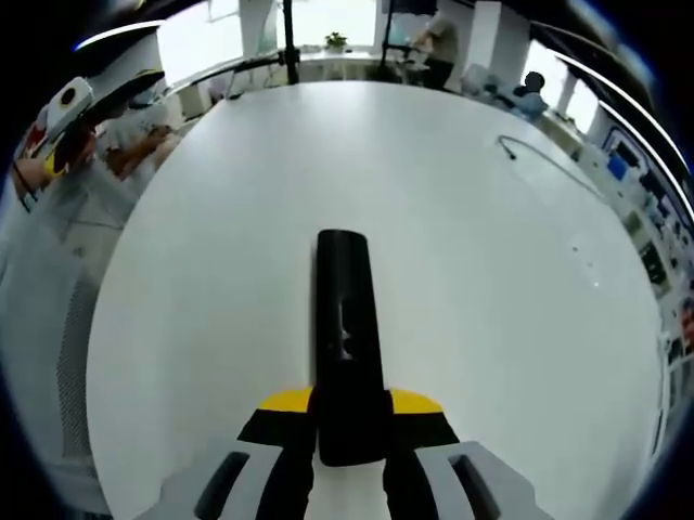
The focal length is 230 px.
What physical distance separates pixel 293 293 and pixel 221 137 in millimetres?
337

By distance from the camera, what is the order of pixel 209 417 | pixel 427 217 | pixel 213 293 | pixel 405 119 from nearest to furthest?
1. pixel 209 417
2. pixel 213 293
3. pixel 427 217
4. pixel 405 119

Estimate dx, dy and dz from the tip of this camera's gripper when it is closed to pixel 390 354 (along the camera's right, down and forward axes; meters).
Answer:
(0.015, -0.008, 0.007)

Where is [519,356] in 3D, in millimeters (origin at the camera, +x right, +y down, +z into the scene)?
(131, 60, 131)

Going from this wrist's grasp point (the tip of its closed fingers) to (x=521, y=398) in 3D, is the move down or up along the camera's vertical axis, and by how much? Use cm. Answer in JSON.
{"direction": "down", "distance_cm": 3.3}

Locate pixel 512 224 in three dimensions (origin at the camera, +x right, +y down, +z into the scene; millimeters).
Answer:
(180, -58, 200)

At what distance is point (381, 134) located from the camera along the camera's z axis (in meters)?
0.281

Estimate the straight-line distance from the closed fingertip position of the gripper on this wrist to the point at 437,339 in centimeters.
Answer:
5.1

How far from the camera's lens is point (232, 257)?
0.553ft

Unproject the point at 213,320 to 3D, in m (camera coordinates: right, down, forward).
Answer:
(-0.096, 0.030, 0.142)

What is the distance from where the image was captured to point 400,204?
0.663 feet

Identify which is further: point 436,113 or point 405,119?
point 436,113

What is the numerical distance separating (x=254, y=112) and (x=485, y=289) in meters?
0.501

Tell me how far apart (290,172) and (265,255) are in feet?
0.365

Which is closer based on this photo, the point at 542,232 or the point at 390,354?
the point at 390,354

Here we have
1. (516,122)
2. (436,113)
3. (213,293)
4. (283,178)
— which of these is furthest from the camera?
(516,122)

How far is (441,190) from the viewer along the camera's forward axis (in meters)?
0.219

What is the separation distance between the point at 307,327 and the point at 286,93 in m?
0.581

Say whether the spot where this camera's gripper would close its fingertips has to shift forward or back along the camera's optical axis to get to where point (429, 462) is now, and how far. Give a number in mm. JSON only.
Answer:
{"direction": "back", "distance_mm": 79}

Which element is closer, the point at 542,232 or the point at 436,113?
the point at 542,232

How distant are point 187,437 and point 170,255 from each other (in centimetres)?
15.9

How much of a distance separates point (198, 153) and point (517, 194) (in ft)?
1.563

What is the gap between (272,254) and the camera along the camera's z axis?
17.0 cm

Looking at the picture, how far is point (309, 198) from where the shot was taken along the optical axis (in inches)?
7.98

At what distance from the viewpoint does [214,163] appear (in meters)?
0.246

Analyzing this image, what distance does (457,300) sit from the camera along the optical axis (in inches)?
6.08

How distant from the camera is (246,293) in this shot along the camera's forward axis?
0.153 meters
